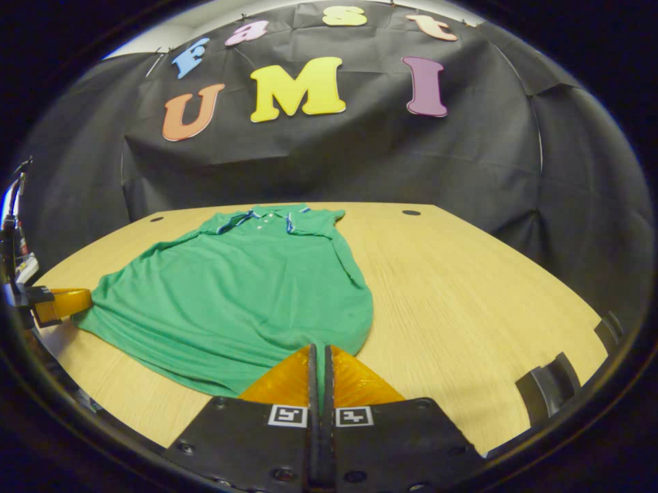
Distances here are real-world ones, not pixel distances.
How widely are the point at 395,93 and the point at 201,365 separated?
86.3cm

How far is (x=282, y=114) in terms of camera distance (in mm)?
622

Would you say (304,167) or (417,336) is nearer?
(417,336)

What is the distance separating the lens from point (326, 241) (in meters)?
0.371

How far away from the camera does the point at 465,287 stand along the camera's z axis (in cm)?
23.0

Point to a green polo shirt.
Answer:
(240,287)

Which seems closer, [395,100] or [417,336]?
[417,336]

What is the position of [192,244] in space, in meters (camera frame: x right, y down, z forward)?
(-0.269, -0.007, 0.372)

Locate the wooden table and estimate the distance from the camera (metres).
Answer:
(466, 295), 0.215 metres

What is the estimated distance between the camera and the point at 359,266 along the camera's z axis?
29.2 centimetres

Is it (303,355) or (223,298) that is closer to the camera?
(303,355)

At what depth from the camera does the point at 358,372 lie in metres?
0.101

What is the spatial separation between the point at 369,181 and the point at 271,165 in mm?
345

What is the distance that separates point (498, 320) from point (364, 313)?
0.150 metres

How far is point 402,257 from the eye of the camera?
12.37 inches

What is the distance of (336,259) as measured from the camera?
310 millimetres

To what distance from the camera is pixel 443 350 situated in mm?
146

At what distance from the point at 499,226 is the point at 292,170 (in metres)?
0.772

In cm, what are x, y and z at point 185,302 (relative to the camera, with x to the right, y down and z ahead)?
(-16.5, 7.2, 20.5)
